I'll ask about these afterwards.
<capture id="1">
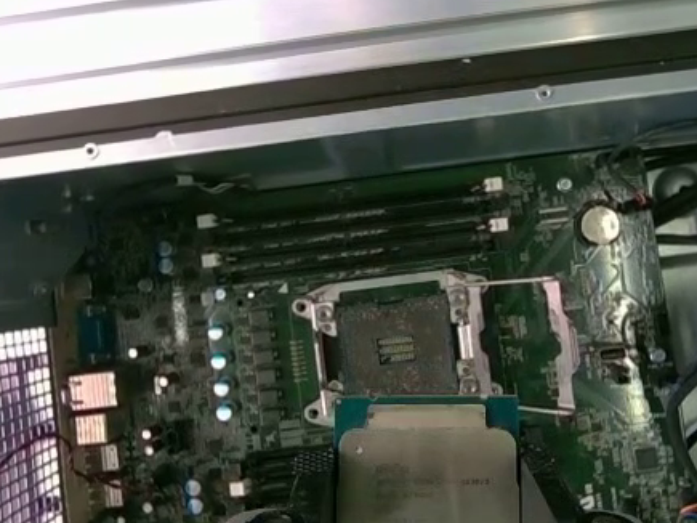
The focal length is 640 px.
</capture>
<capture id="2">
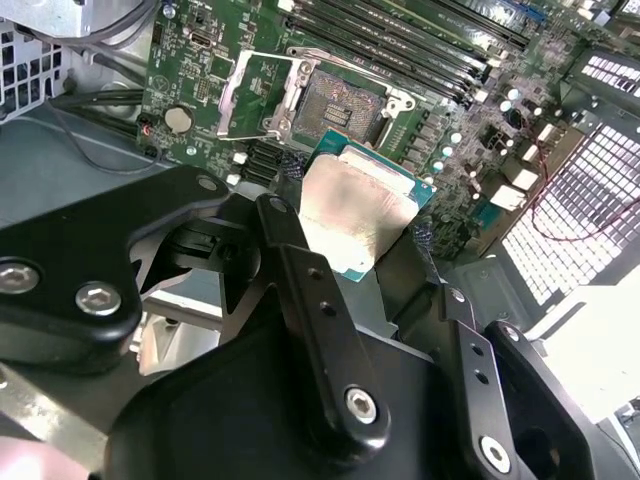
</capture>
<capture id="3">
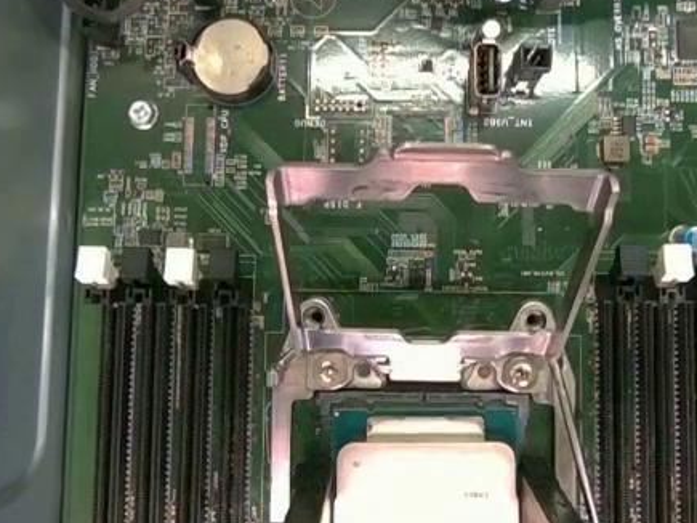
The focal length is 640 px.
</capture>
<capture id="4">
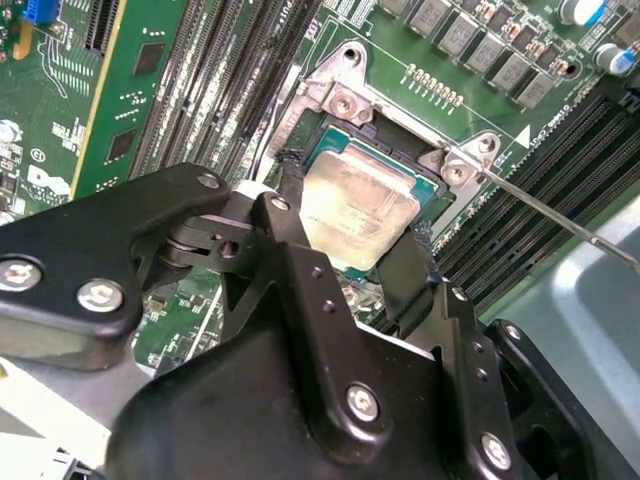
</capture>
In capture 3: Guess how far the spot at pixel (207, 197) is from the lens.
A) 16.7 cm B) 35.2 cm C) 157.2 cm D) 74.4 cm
A
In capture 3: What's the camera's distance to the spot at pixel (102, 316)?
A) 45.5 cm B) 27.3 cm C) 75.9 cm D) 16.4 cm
D
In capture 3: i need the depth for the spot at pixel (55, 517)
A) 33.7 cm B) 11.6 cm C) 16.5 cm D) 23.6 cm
C
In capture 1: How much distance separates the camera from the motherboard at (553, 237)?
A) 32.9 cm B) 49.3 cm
A
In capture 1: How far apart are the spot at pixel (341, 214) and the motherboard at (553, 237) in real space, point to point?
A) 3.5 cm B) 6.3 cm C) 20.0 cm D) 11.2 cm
D
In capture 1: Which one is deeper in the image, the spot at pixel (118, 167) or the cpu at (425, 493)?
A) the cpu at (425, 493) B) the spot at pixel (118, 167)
B
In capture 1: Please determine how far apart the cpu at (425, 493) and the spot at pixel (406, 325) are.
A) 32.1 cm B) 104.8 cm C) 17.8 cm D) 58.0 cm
C
